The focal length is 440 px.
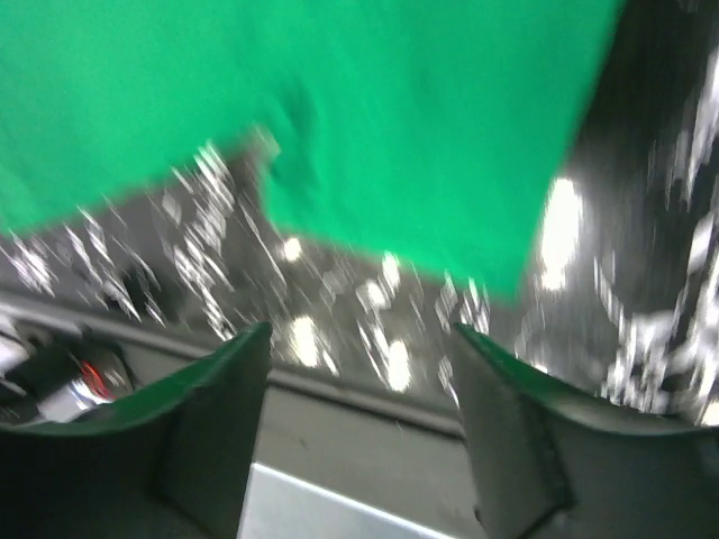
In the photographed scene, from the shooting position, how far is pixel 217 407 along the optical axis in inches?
3.73

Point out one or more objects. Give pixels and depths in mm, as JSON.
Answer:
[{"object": "green cloth", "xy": [371, 125], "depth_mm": 248}]

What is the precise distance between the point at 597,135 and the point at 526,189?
0.04 meters

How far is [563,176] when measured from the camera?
0.22 m

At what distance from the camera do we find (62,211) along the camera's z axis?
41.1 centimetres

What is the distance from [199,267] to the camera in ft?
1.21

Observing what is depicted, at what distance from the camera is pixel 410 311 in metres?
0.30

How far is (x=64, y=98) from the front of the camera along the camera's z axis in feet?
1.11

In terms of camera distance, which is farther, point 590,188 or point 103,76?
point 103,76

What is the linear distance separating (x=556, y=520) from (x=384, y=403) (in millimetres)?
288

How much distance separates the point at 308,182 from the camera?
0.28 m

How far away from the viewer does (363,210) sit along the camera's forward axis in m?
0.28

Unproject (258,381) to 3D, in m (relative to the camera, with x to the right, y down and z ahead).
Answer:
(-0.031, 0.032, 0.131)

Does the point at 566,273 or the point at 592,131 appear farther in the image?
the point at 566,273

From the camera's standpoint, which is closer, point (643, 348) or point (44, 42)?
point (643, 348)

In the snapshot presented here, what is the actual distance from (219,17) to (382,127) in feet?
0.38

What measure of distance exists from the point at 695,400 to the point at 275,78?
30.4 cm

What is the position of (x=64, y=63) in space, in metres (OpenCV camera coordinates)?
(-0.221, -0.156, 0.321)
